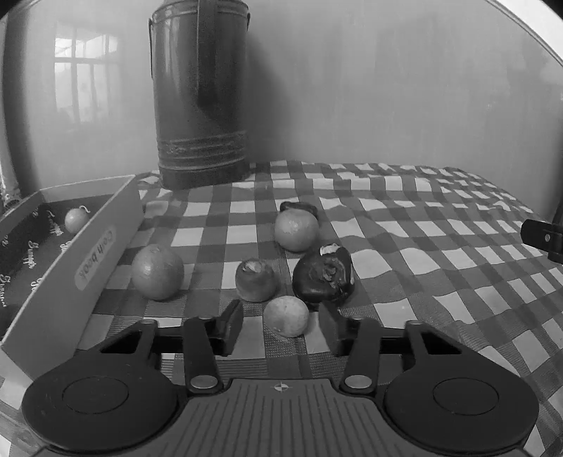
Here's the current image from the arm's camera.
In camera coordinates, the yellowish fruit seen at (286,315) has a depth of 15.1 cm.
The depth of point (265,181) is 36.1 cm.
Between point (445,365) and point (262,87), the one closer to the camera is point (445,365).
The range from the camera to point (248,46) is 38.1 cm.
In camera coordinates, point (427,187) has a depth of 37.3 cm.
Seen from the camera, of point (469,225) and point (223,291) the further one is point (469,225).
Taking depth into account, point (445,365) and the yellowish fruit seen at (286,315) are 10.2 cm apart.
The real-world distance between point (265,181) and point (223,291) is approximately 20.8 cm.
